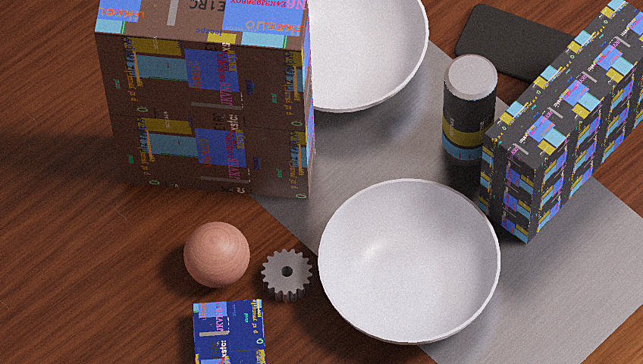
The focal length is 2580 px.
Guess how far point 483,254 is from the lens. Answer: Approx. 260 cm.
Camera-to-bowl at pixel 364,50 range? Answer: Approx. 274 cm.
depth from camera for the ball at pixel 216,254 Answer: Approx. 256 cm.
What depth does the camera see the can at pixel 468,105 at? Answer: Approx. 257 cm.
